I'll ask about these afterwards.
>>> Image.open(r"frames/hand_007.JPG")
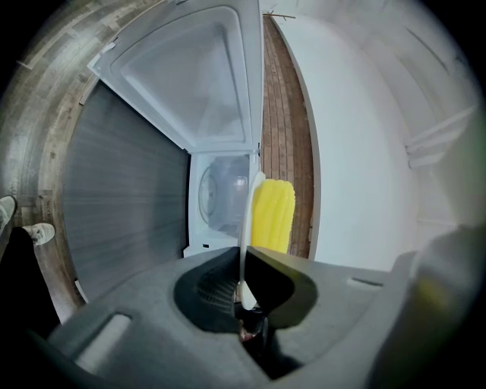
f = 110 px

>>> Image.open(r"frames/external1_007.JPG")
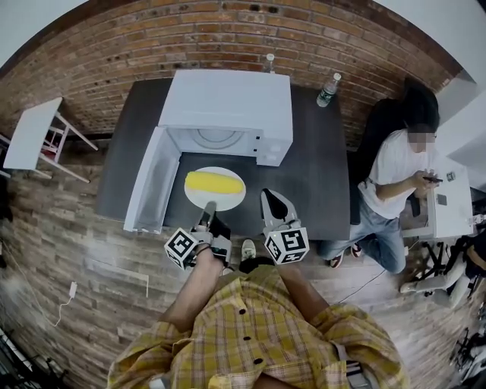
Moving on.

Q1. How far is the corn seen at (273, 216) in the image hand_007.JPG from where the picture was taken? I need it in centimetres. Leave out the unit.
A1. 12.7

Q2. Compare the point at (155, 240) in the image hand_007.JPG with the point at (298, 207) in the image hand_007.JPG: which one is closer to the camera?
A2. point at (155, 240) in the image hand_007.JPG

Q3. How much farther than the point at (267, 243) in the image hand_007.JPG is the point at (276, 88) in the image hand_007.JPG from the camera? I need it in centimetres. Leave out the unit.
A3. 69.8

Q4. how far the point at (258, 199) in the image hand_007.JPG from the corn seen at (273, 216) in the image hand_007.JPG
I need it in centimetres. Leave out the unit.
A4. 2.6

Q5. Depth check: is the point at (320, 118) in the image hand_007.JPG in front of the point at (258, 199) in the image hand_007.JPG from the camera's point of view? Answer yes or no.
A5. no

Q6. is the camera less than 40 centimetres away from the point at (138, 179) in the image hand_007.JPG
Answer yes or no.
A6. yes

